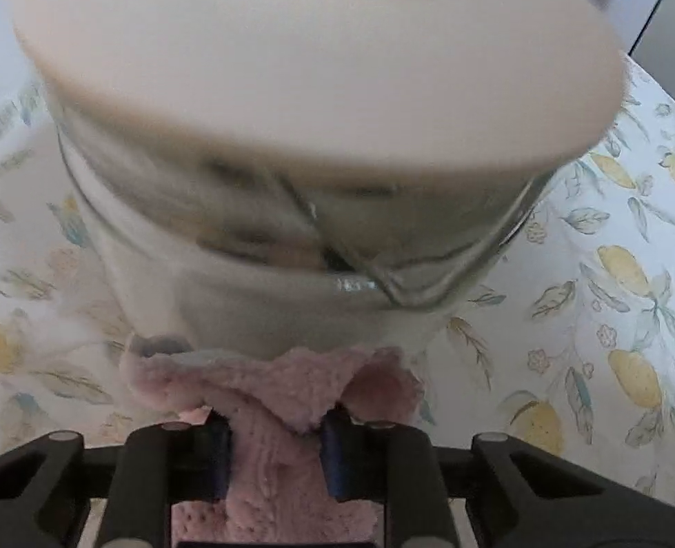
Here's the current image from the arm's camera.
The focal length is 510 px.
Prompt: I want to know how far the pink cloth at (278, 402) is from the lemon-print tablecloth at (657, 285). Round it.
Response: 0.30 m

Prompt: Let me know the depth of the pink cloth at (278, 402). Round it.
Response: 0.11 m

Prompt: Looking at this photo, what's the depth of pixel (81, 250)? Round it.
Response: 0.24 m

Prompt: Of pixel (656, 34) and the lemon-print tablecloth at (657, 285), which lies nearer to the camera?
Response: The lemon-print tablecloth at (657, 285)

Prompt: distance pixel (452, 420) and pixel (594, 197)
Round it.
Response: 0.20 m

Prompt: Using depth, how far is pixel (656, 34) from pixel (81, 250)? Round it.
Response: 0.73 m

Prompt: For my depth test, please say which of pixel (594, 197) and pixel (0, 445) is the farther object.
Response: Pixel (594, 197)

